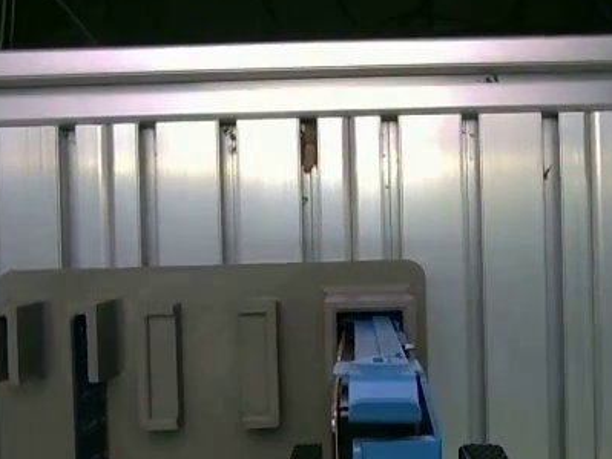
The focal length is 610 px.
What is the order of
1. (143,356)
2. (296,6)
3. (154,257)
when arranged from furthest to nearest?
(296,6)
(154,257)
(143,356)

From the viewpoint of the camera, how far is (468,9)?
1.109 meters

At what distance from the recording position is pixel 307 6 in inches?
44.66

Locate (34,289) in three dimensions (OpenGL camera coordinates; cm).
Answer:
(-13.0, -2.9, -30.2)

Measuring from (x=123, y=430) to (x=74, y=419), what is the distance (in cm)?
3.1

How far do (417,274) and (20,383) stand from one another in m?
0.188

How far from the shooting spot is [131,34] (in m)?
1.166

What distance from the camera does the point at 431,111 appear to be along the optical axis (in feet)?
0.977

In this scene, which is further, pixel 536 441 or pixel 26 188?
pixel 26 188

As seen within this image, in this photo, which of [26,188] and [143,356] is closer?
[143,356]

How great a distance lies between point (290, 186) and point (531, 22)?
976 mm

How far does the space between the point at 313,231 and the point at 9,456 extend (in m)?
0.183

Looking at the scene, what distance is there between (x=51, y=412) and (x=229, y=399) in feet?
0.285

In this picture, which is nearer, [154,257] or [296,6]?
[154,257]

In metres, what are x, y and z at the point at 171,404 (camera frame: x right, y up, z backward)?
(-0.062, -0.082, -0.289)

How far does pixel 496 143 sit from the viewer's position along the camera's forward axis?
0.966ft

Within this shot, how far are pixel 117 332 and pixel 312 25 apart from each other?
3.107 ft

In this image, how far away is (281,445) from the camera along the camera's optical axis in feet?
0.957

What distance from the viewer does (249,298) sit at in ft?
0.959

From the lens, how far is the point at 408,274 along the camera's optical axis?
290mm

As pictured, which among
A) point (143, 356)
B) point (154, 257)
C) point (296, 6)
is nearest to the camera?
point (143, 356)

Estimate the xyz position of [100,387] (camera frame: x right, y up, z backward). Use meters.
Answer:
(-0.096, -0.074, -0.292)

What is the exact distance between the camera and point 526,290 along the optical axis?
293 mm
